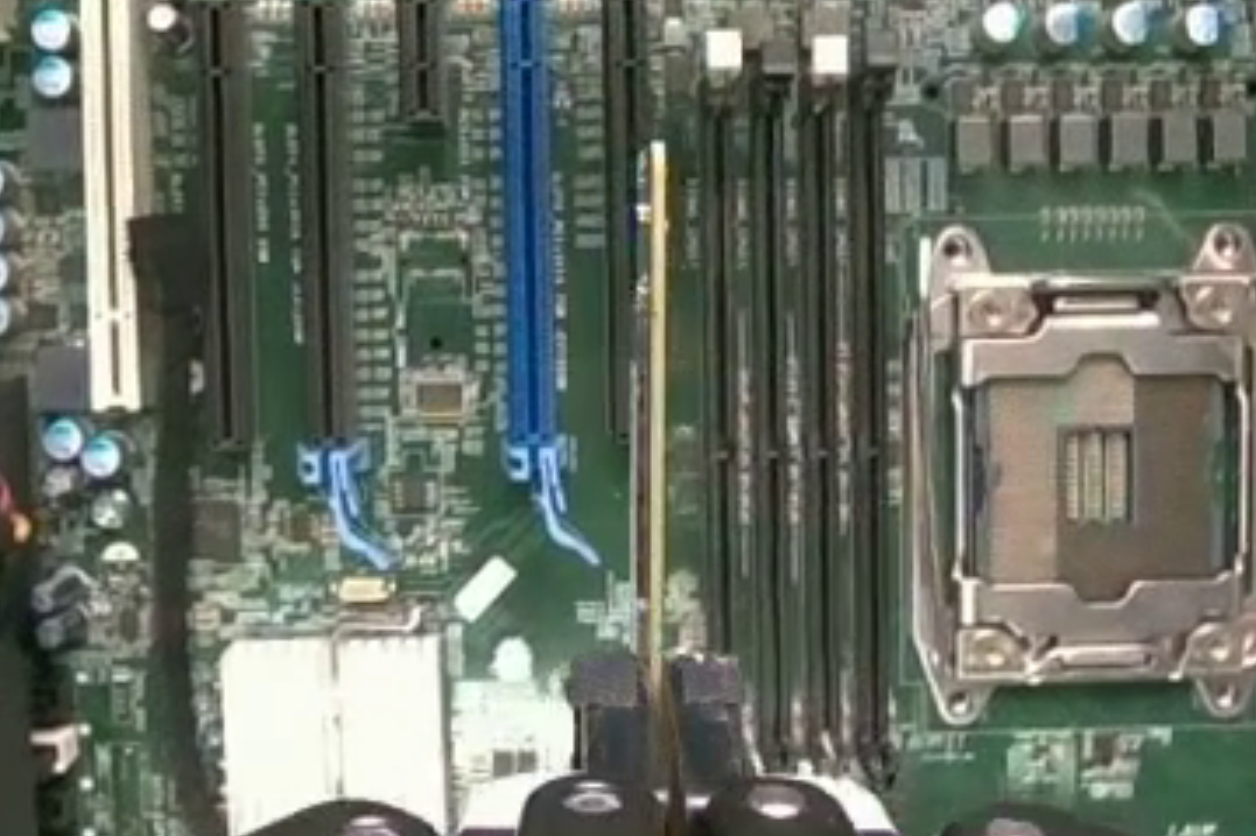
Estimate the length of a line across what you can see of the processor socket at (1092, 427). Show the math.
True span ≈ 8.3 cm
Edge pixels: (1091, 279), (1096, 681)
Span in pixels = sqrt((1096 - 1091)^2 + (681 - 279)^2) = 402 px
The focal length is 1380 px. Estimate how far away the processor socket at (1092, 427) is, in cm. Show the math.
Depth = focal length * true span / span in pixels = 1380 * 8.3 / 402 = 28.5 cm
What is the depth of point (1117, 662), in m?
0.28
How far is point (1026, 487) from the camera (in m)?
0.28
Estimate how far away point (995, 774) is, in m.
0.29
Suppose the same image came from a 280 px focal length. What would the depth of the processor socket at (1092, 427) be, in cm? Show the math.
Depth = focal length * true span / span in pixels = 280 * 8.3 / 402 = 5.8 cm
